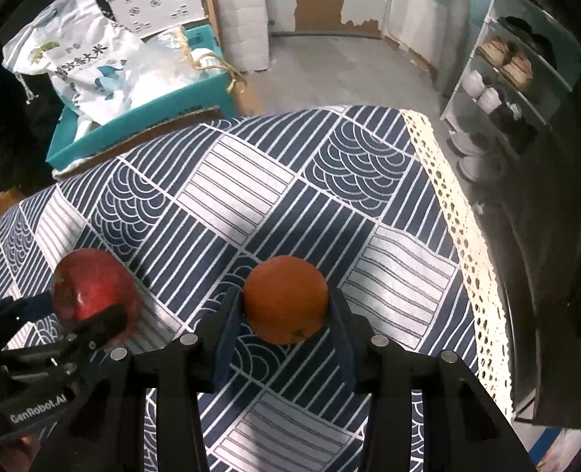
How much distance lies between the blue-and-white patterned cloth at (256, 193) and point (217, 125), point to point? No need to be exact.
78 mm
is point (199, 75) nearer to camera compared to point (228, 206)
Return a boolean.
False
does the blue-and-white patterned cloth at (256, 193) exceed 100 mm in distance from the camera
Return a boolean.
True
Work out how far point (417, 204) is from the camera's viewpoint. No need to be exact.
171 mm
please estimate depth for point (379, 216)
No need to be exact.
177 mm
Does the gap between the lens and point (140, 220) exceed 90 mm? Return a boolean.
True
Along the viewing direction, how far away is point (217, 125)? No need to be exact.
197 mm
